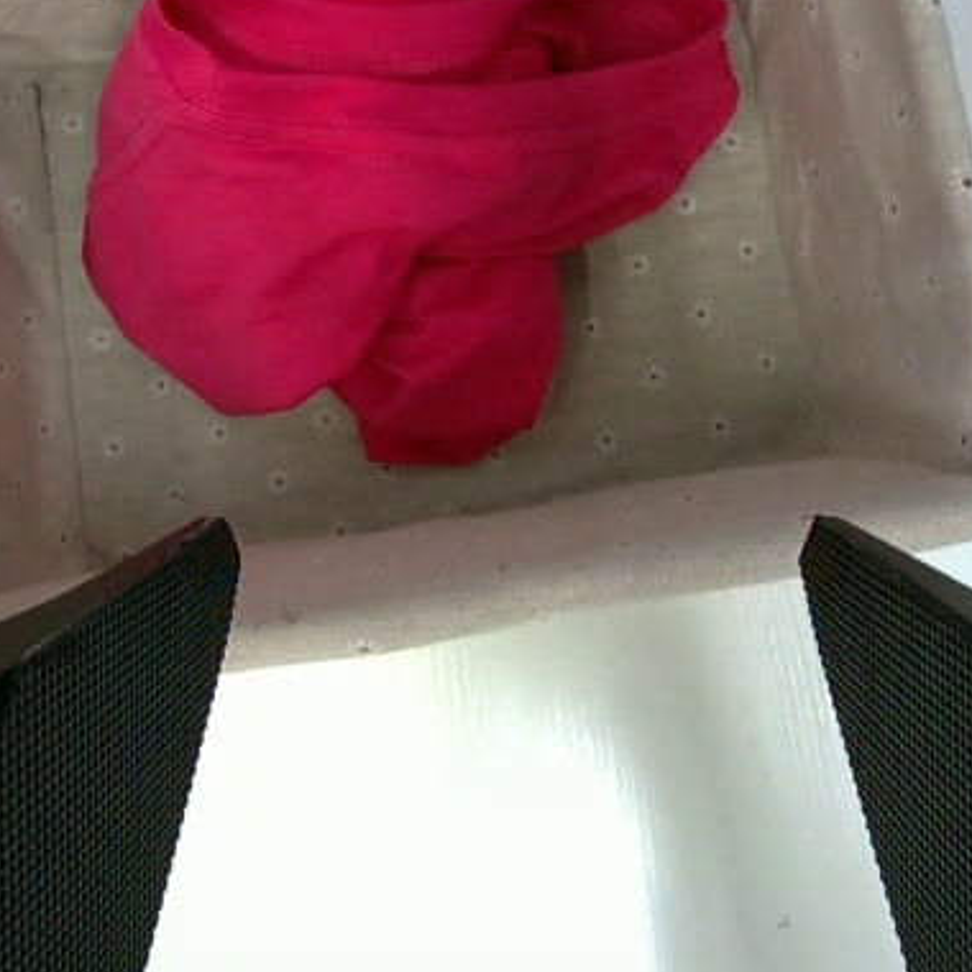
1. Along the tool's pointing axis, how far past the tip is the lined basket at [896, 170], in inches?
6.1 in.
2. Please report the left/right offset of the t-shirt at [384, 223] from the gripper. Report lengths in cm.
4.5 cm to the left.
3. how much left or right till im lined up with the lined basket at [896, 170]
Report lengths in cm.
11.0 cm to the right.
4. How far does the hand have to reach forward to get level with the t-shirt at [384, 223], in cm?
19.0 cm.
